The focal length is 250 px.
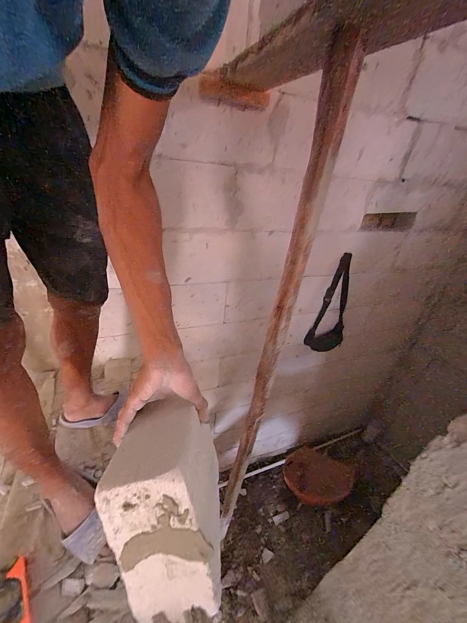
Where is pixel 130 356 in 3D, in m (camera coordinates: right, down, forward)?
(-0.442, 0.192, 1.064)

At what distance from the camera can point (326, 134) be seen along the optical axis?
0.394m

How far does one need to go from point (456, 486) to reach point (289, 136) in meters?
0.960

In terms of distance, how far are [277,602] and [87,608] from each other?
1415mm

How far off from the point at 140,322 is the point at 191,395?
139mm

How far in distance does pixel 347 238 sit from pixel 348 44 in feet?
2.828

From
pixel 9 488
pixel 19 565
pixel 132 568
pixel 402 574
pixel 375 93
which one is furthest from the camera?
pixel 375 93

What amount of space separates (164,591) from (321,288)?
1.219 m

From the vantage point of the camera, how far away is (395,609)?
344 millimetres

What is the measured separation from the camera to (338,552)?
1362mm

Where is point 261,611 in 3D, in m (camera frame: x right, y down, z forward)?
(0.144, 1.541, 1.273)

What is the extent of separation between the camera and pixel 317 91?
77.1 centimetres

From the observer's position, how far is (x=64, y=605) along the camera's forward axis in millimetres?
450

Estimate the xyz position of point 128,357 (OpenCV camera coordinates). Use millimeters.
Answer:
(-449, 199, 1063)

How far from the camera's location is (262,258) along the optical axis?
1.012 m

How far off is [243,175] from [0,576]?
3.674ft

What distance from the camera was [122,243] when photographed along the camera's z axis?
31.1 cm

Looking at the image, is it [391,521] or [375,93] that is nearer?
[391,521]

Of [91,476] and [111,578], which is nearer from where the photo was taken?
[111,578]

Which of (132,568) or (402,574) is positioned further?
(402,574)

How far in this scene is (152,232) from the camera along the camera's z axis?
0.329 meters

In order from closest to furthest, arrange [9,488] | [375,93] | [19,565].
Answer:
[19,565], [9,488], [375,93]

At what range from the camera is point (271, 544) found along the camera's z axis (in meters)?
1.532
